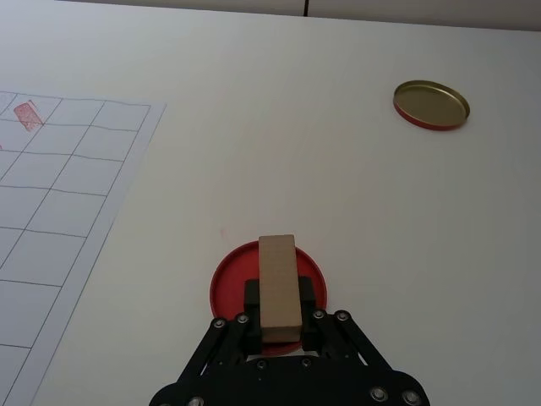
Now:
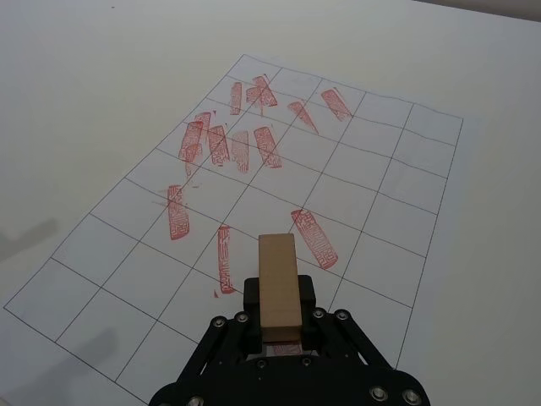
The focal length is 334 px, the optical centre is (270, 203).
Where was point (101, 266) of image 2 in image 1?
out of view
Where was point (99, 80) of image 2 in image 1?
out of view
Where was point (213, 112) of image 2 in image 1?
out of view
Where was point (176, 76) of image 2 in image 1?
out of view
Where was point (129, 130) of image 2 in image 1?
out of view
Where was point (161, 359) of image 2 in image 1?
out of view
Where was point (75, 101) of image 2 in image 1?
out of view
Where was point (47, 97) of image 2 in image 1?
out of view
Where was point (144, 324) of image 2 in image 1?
out of view
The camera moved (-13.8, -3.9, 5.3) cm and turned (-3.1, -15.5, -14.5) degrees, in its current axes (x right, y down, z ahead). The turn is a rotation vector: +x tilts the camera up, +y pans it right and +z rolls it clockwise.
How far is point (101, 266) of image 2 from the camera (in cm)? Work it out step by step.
Match in image 1: out of view, so can't triangulate
Depth ≈ 20.1 cm
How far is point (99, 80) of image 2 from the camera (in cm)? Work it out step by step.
Match in image 1: out of view, so can't triangulate
Depth ≈ 26.9 cm
